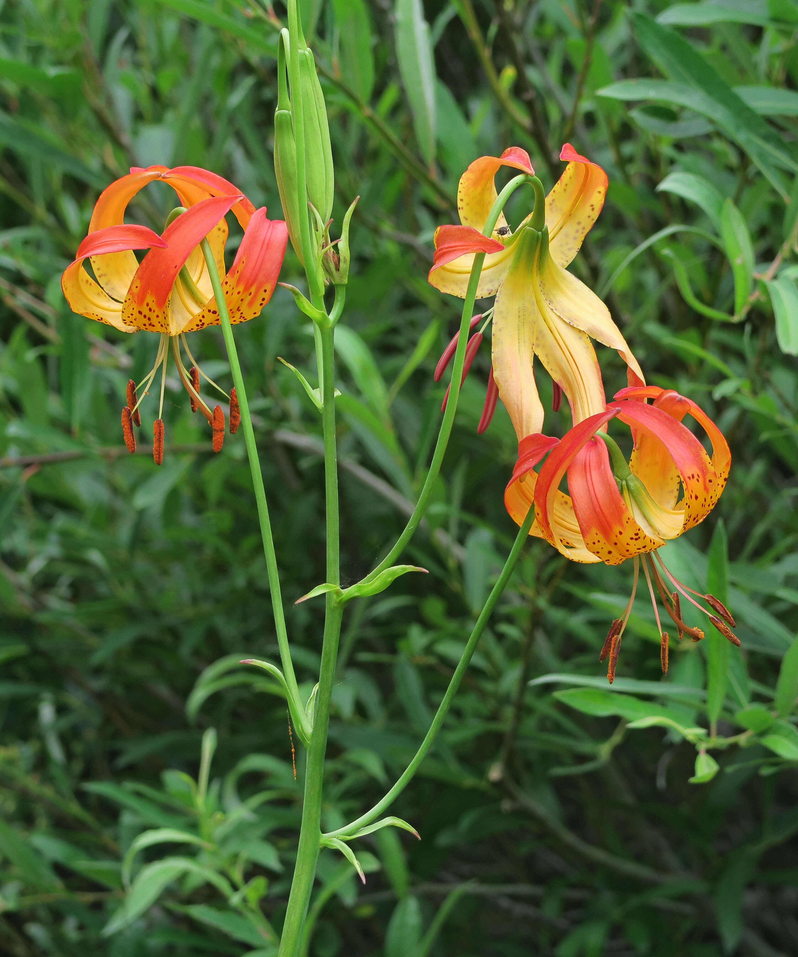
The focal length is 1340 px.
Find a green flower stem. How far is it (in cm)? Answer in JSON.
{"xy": [254, 480], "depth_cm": 43.6}
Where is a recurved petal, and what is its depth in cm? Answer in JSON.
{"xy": [169, 265], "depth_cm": 43.7}
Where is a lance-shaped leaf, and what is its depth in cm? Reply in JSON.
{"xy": [376, 583], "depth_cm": 43.6}
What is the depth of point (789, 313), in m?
0.57
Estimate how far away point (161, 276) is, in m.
0.44
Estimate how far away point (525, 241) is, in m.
0.45
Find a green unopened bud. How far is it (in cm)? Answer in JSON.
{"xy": [316, 137], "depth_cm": 44.5}
